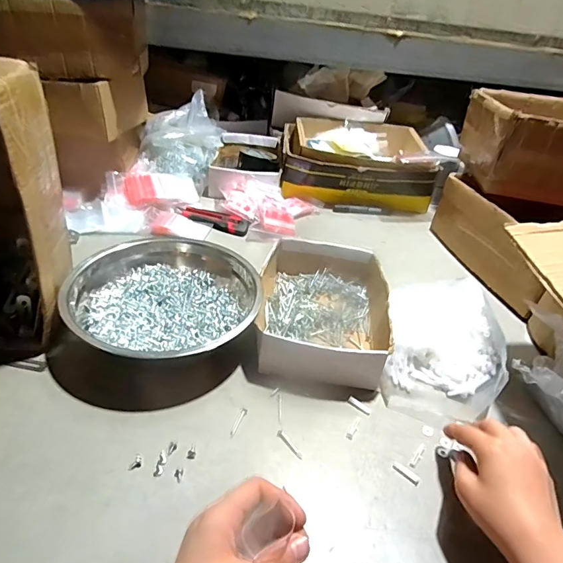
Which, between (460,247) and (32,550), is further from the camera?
(460,247)

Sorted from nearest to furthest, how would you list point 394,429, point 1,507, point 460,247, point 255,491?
point 255,491 → point 1,507 → point 394,429 → point 460,247

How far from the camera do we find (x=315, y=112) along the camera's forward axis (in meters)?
1.027

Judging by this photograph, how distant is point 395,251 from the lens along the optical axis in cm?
82.3

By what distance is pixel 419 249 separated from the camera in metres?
0.834

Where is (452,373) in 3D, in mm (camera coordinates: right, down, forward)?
(223, 120, 549)

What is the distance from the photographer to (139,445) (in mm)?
430

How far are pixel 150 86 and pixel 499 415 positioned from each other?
0.989 meters

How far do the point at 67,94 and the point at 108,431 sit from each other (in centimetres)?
56.8

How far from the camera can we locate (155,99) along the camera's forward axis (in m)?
1.036

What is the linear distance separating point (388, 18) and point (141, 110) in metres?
0.547

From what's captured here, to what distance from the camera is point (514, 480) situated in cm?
34.9

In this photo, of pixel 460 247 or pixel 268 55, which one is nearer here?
pixel 460 247

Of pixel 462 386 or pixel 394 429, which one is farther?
pixel 462 386

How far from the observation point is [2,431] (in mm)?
419

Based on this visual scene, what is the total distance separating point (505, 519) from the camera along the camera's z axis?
13.29 inches

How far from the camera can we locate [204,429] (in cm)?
45.7

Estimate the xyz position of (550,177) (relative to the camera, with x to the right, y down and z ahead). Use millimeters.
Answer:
(445, -172, 708)

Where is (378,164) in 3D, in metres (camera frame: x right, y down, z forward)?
(0.199, -0.239, 0.872)

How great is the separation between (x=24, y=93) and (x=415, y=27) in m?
0.802

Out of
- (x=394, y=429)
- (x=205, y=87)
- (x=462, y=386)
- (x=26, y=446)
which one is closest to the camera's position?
(x=26, y=446)

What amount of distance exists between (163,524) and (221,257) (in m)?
0.331

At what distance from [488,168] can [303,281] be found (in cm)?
37.9
